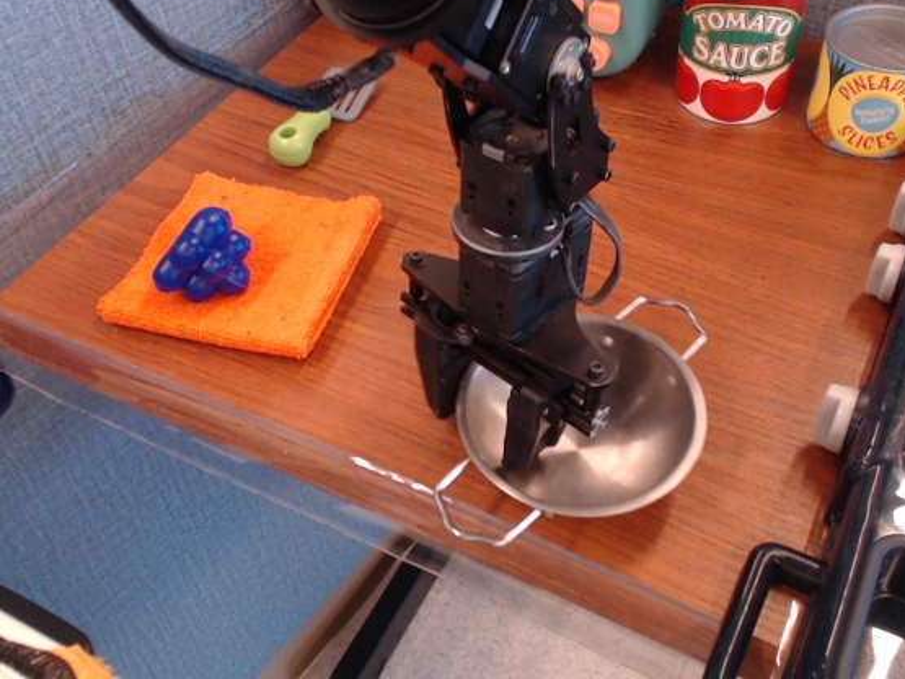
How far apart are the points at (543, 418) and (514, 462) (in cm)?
3.3
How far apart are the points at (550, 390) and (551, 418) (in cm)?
1.5
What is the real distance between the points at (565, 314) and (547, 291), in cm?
1.6
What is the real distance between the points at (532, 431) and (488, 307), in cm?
5.1
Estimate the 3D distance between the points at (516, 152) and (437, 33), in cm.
7.4
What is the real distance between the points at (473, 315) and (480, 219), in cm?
4.5
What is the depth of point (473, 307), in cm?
36.7
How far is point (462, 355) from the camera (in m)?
0.413
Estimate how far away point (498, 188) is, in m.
0.328
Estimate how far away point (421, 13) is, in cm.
22.9
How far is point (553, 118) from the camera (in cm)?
30.0
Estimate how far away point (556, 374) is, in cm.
36.8
